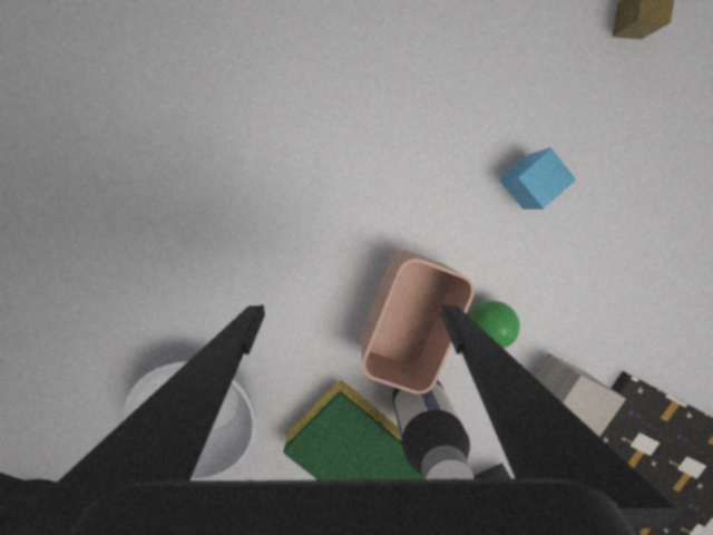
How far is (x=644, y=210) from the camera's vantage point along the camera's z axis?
0.282 metres

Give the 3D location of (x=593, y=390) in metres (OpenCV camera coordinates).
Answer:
(0.184, 0.095, 0.262)

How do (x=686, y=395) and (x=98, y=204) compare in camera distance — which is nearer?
(x=98, y=204)

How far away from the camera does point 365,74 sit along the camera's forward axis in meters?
0.259

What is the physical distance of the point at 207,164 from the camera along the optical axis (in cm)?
26.7

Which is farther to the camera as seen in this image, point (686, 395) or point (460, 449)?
point (686, 395)

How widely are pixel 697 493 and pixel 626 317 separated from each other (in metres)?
0.190

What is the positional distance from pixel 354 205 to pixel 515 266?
0.146m

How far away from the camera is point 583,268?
289 mm

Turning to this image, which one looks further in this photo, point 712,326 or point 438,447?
point 712,326

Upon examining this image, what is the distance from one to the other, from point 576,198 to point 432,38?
172 mm

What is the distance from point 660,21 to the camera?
0.236 m

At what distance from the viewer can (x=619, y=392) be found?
30.0cm

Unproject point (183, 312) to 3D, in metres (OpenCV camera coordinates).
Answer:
(-0.147, 0.038, 0.288)

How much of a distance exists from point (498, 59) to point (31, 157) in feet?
1.212

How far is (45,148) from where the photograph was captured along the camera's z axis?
0.262 meters

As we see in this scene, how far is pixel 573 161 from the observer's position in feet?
0.897
